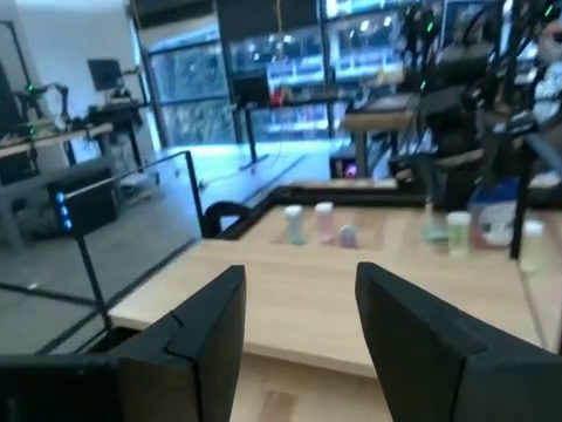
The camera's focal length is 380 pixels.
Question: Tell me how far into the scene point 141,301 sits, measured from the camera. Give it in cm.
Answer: about 41.6 centimetres

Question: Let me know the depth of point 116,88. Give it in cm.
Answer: about 440.2 centimetres

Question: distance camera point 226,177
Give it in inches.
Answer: about 165.6 inches

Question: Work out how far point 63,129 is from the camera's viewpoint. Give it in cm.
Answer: about 361.4 centimetres

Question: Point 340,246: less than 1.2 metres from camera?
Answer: yes

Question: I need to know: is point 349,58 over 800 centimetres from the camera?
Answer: no

